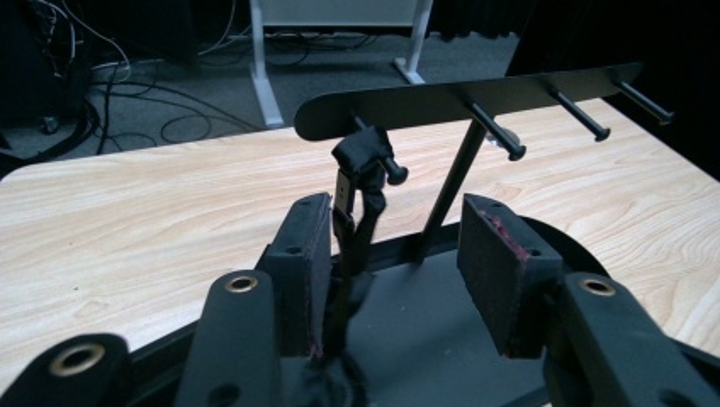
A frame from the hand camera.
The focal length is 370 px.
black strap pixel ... (372, 207)
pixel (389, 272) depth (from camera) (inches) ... 12.9
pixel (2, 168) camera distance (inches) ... 40.9
